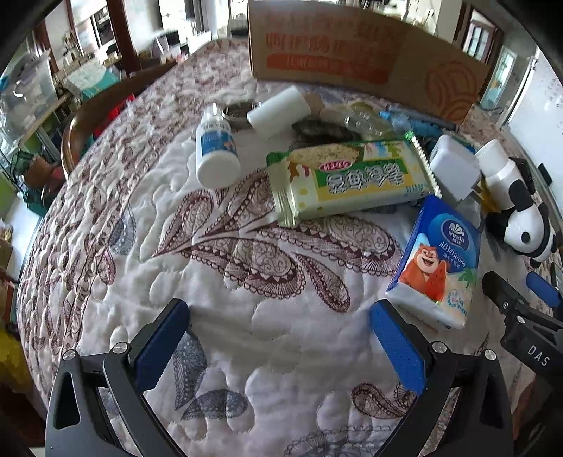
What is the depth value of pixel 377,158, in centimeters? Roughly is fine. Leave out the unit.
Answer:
11
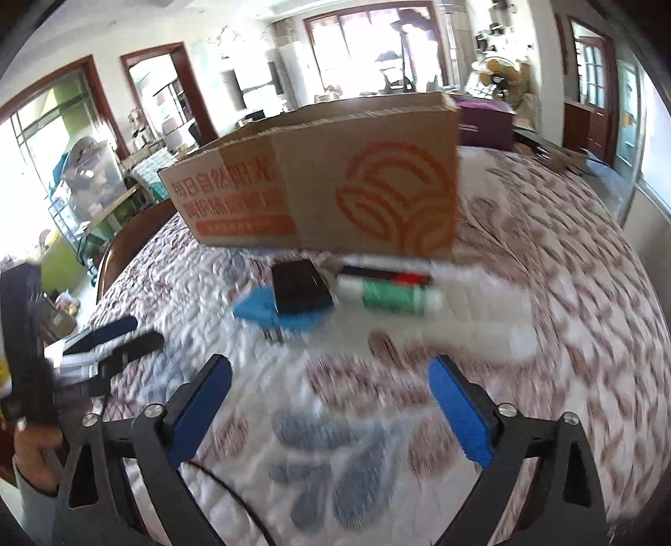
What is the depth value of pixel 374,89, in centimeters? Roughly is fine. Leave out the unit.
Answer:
341
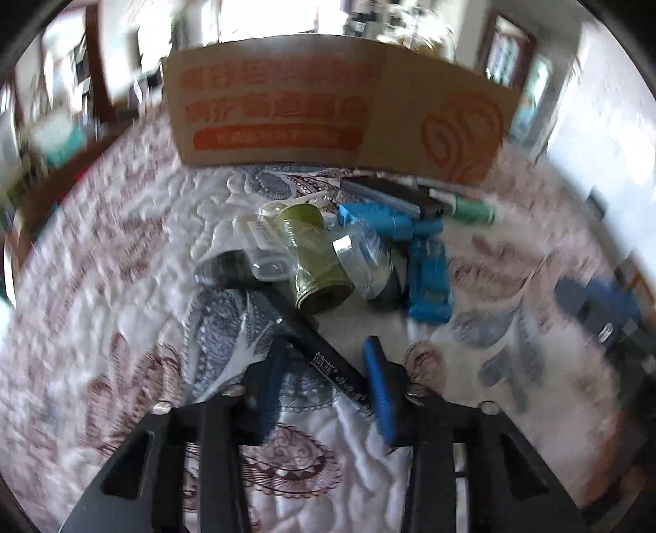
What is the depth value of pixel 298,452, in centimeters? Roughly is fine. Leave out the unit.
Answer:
10
